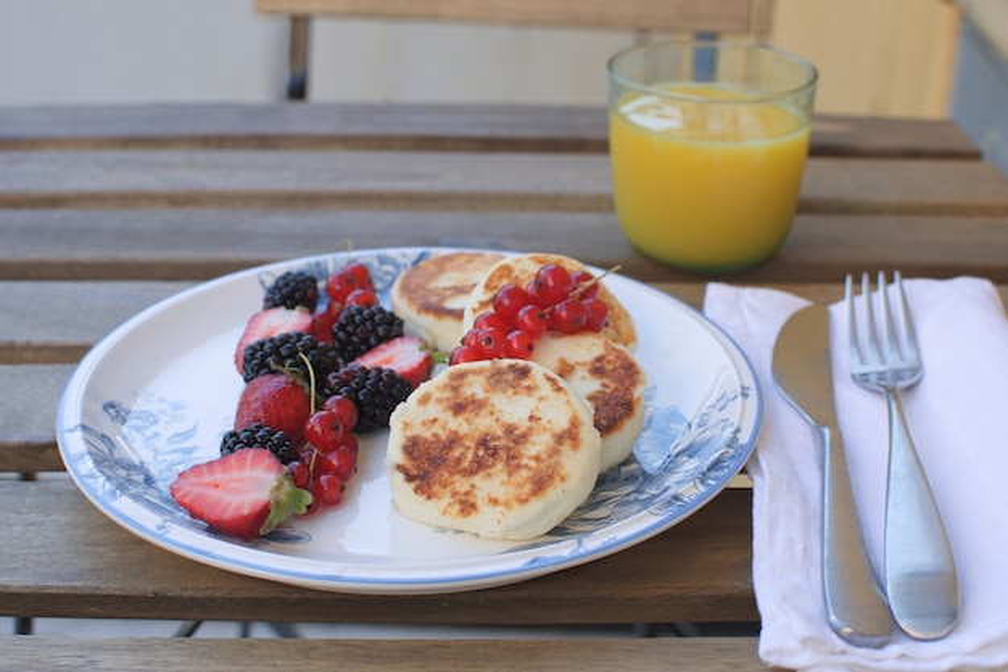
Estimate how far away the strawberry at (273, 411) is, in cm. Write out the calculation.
Opposite edges: (240, 397), (310, 414)
Real size ≈ 2.4 cm
Size in pixels = √((310 − 240)² + (414 − 397)²) = 72 px
Focal length ≈ 1720 px
Distance from the camera = focal length × real size / size in pixels = 1720 × 2.4 / 72 = 57.3 cm
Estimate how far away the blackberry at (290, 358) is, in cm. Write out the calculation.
Opposite edges: (242, 358), (340, 364)
Real size ≈ 3.4 cm
Size in pixels = √((340 − 242)² + (364 − 358)²) = 98 px
Distance from the camera = focal length × real size / size in pixels = 1720 × 3.4 / 98 = 59.7 cm
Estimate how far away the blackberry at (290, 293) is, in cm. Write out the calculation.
Opposite edges: (264, 292), (319, 292)
Real size ≈ 2.0 cm
Size in pixels = 319 − 264 = 55 px
Distance from the camera = focal length × real size / size in pixels = 1720 × 2.0 / 55 = 62.5 cm
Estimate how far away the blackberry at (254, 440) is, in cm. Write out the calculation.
Opposite edges: (220, 442), (298, 453)
Real size ≈ 2.5 cm
Size in pixels = √((298 − 220)² + (453 − 442)²) = 79 px
Distance from the camera = focal length × real size / size in pixels = 1720 × 2.5 / 79 = 54.4 cm
